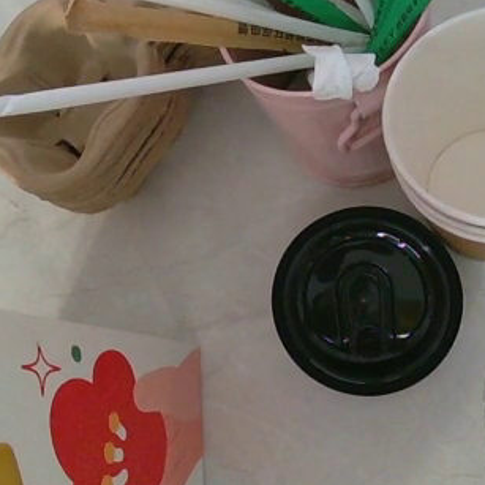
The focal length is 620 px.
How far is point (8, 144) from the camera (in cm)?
33.6
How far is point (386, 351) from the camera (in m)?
0.30
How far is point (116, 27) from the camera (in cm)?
23.3
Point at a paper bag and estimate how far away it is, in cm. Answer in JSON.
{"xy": [89, 446], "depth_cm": 23.6}
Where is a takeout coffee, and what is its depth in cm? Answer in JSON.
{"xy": [370, 300], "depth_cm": 31.2}
